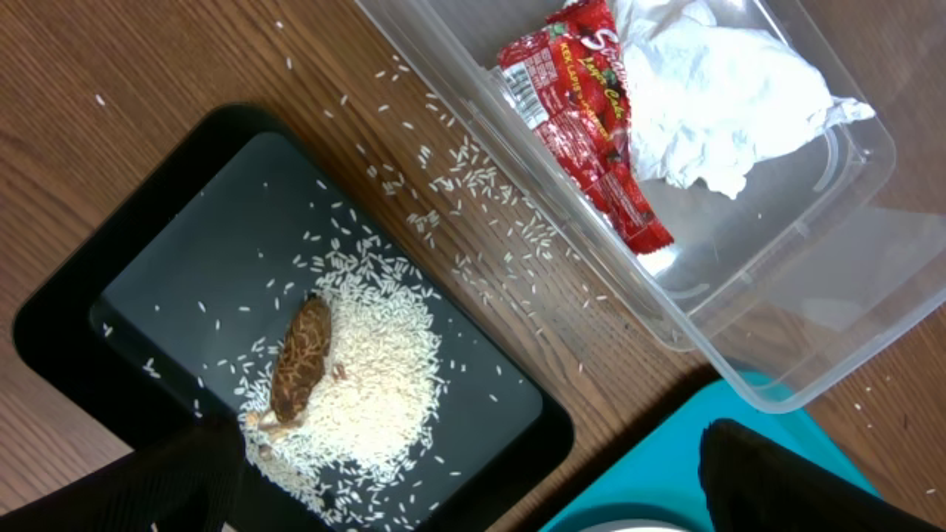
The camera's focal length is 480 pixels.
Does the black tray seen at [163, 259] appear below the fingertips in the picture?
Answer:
No
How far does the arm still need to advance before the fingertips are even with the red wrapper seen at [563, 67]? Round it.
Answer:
19cm
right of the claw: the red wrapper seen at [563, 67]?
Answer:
Yes
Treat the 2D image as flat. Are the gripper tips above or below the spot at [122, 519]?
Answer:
Above
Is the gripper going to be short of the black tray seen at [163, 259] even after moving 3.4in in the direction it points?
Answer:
Yes
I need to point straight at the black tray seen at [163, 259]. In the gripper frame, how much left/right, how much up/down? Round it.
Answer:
Left by 18cm, down by 5cm
